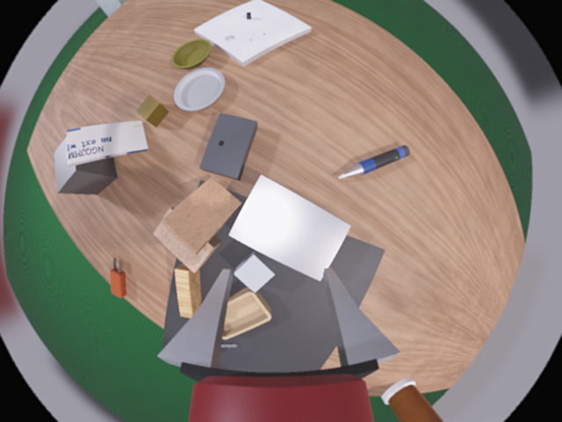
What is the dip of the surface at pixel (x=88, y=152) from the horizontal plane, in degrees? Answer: 52 deg
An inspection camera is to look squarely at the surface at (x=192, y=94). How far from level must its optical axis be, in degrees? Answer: 90 deg
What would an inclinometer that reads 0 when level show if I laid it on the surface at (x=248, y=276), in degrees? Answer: 0 deg
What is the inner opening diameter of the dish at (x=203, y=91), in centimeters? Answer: 6 centimetres
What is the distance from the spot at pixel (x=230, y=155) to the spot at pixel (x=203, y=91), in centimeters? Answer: 11 centimetres
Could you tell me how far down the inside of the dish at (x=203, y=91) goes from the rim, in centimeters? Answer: 1 centimetre
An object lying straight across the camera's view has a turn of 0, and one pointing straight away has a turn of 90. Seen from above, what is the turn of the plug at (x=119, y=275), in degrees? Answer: 77 deg
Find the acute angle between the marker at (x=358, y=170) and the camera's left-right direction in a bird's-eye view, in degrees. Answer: 23 deg
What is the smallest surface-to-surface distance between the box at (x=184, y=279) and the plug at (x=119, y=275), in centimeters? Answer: 11 centimetres
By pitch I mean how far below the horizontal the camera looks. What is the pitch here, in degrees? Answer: 85 deg
